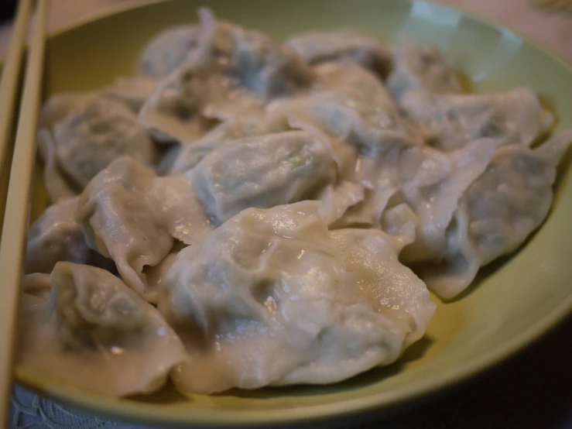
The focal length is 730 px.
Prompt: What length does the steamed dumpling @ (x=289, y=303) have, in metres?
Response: about 0.073 m

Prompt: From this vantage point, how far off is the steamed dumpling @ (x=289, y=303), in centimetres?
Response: about 19.5 cm

